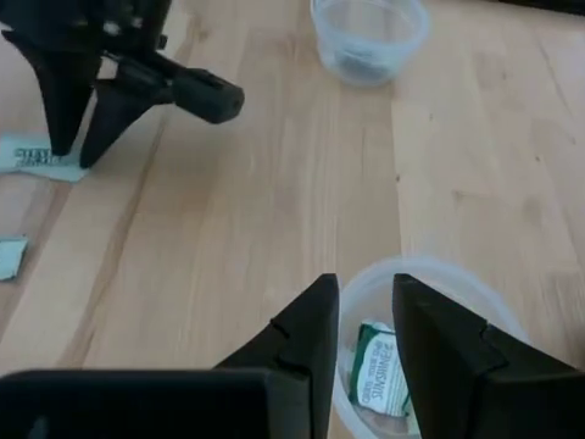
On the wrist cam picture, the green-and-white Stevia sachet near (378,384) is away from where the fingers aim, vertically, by 10.9 cm down.
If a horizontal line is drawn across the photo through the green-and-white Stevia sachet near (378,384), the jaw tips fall above it.
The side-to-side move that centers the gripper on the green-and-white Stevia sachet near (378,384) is 1.9 cm right.
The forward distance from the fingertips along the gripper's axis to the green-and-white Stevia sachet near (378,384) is 8.1 cm.
